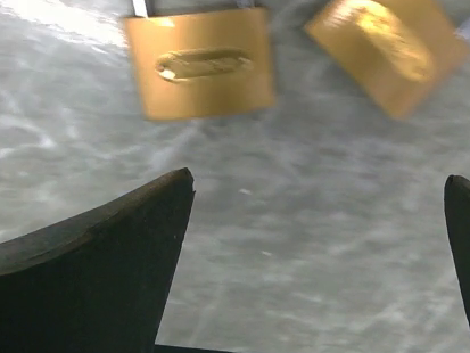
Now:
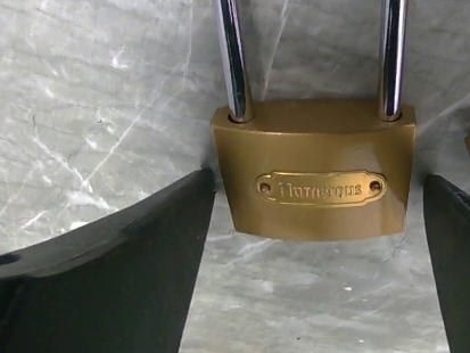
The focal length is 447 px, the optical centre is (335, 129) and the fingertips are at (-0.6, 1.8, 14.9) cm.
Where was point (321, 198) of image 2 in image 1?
[207, 72]
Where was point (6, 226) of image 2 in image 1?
out of view
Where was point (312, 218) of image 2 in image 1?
[202, 91]
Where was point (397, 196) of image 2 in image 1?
[263, 69]
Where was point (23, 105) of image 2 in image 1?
out of view
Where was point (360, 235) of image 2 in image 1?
[241, 106]
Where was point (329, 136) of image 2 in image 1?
[206, 17]
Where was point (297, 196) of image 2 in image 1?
[189, 71]
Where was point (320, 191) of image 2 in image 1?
[206, 66]
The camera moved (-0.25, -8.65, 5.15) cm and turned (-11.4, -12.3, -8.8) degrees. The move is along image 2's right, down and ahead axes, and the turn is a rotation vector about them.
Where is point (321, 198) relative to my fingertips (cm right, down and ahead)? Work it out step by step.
Same point in image 1: (207, 72)
Lens distortion: small
With the camera's turn undone = (207, 72) rotated by (11.4, 12.3, 8.8) degrees = (320, -30)
Parallax in y = -30 - 198 = -228 px
Pixels from centre = -30 - 129 = -159 px
Depth = (focal length * move down - pixels from centre * move ahead) / parallax = (447 * (-8.65) - (-159) * 5.15) / (-228) = (-3866.55 - (-818.85)) / (-228) = -3047.7 / (-228) = 13.4 cm
Right of the camera = (x - centre x) * depth / focal length = (321 - 335) * 13.4 / 447 = -0.4 cm
Down from the camera = (y - centre y) * depth / focal length = (198 - 129) * 13.4 / 447 = 2.1 cm
From the fingertips = (right, down, depth) - fingertips = (-0.4, 2.1, 13.4) - (-0.6, 1.8, 14.9) = (0.2, 0.3, -1.5) cm
Would the fingertips close on that exact spot? yes
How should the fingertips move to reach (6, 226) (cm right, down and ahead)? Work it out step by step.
Same point in image 1: out of view, so can't triangulate
Depth by eye ~ 16.9 cm
Right of the camera ~ -12.6 cm
Down from the camera ~ 3.7 cm
From the fingertips = (right, down, depth) - fingertips = (-12.6, 3.7, 16.9) - (-0.6, 1.8, 14.9) = (-12.0, 1.9, 2.0) cm
Would the fingertips close on that exact spot? no
